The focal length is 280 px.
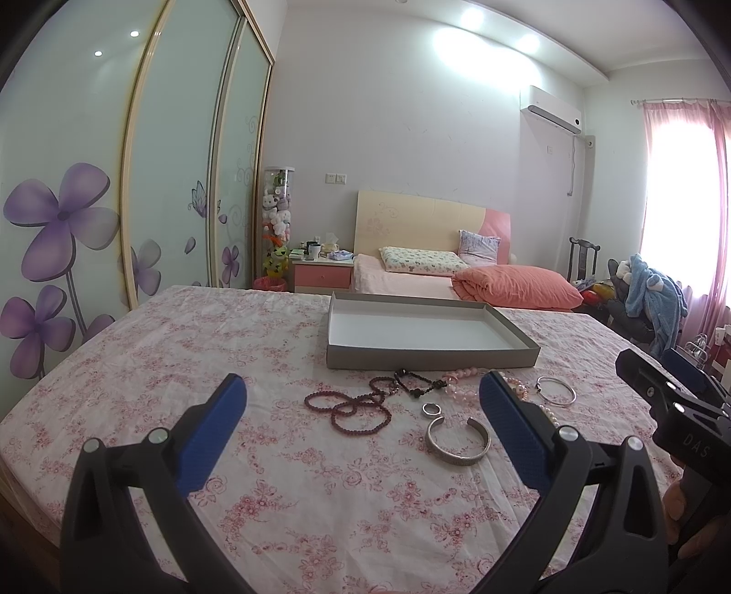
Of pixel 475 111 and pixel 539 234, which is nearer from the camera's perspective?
pixel 475 111

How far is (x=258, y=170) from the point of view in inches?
82.97

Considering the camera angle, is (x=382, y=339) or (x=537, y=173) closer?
(x=382, y=339)

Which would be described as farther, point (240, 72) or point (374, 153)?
point (374, 153)

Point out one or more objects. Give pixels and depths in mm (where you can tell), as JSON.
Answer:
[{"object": "empty grey tray", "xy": [429, 357], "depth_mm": 354}, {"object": "black cord bracelet", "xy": [418, 386]}, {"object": "small ring", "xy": [432, 410]}, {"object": "dark red bead string", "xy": [352, 404]}, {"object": "thin silver bangle", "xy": [557, 390]}, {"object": "silver cuff", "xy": [458, 441], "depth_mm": 246}]

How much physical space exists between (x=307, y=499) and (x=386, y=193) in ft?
7.700

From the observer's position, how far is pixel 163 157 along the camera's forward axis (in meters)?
0.857

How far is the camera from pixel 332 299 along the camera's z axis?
512 mm

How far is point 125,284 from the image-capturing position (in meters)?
0.708

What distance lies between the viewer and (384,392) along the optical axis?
309 millimetres

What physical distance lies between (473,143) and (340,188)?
1326 millimetres

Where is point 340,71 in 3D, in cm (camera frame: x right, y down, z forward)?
(-21.6, -200.8, 187.5)

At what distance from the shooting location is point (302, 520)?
15.5 cm

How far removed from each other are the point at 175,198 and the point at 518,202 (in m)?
2.839

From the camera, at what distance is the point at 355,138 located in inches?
83.37

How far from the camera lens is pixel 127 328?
0.355 metres

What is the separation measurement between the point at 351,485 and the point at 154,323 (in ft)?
1.391

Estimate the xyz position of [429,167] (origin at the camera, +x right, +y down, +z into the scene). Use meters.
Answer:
(0.571, -1.160, 2.247)
